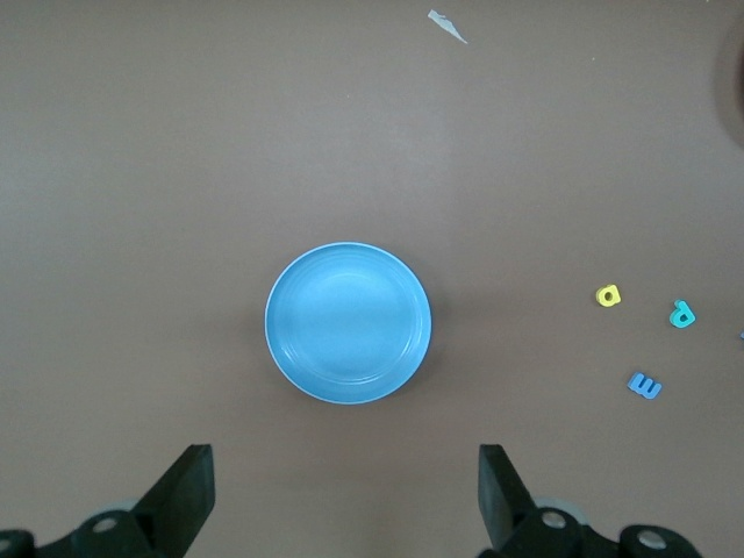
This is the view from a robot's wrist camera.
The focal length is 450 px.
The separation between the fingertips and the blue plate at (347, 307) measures 386 millimetres.
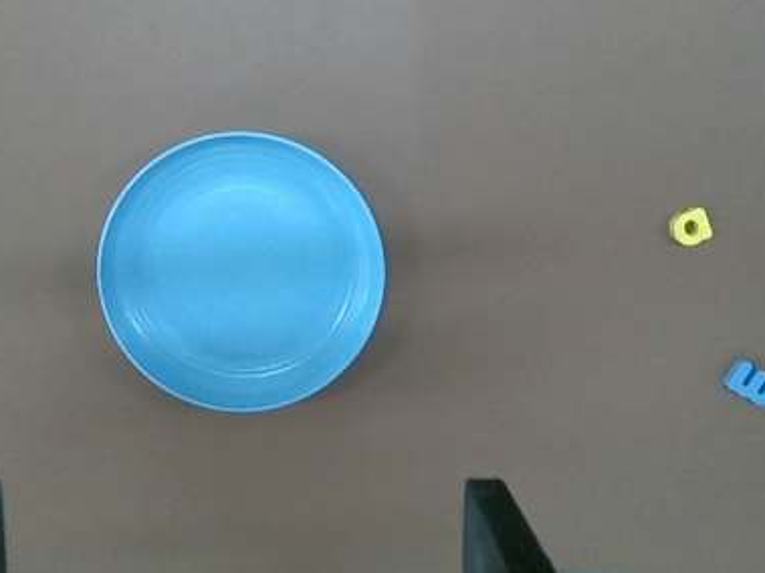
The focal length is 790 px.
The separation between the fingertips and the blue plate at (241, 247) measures 388 millimetres.
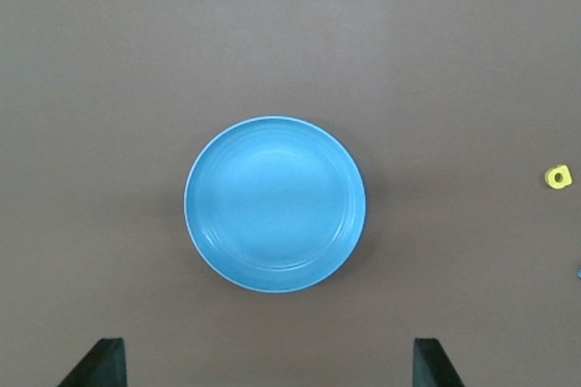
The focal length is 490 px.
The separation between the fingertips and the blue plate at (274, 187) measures 383 millimetres.
